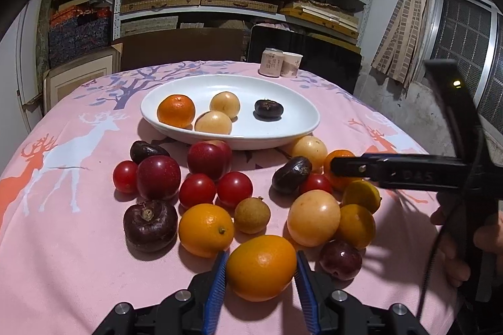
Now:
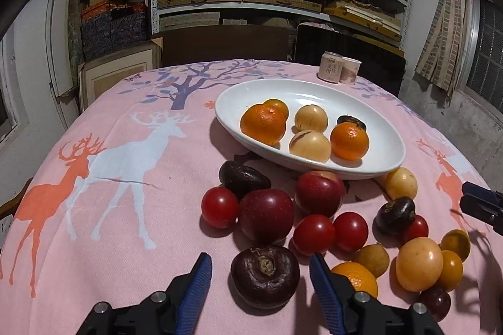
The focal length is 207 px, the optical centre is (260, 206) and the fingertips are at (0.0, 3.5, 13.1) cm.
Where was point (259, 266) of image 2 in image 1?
[142, 214]
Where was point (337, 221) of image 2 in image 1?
[221, 180]
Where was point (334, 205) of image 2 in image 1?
[219, 167]
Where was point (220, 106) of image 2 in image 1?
[145, 101]
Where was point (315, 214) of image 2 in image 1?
[197, 174]
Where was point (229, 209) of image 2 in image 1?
[131, 176]
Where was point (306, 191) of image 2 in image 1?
[193, 157]
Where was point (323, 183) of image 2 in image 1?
[208, 148]
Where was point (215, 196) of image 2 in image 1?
[122, 167]
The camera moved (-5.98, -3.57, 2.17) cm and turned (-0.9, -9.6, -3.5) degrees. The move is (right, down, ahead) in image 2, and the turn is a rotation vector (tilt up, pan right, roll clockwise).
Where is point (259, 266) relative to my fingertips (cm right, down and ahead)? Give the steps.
In image 1: (142, 214)
Lens distortion: too large to triangulate
Depth ≈ 11.7 cm
Right of the camera = (x - centre x) × depth / focal length = (259 - 260) × 11.7 / 207 = -0.1 cm
Down from the camera = (y - centre y) × depth / focal length = (266 - 206) × 11.7 / 207 = 3.4 cm
From the fingertips = (right, down, depth) - fingertips = (-0.1, 3.4, 11.7) - (0.0, 3.5, 13.1) = (-0.1, -0.1, -1.4) cm
Between the fingers? yes
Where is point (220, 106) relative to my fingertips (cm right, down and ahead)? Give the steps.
In image 1: (145, 101)
Lens distortion: too large to triangulate
Depth ≈ 22.6 cm
Right of the camera ≈ -4.9 cm
Down from the camera ≈ -12.1 cm
From the fingertips = (right, down, depth) - fingertips = (-4.9, -12.1, 22.6) - (0.0, 3.5, 13.1) = (-4.9, -15.6, 9.5) cm
Between the fingers? no
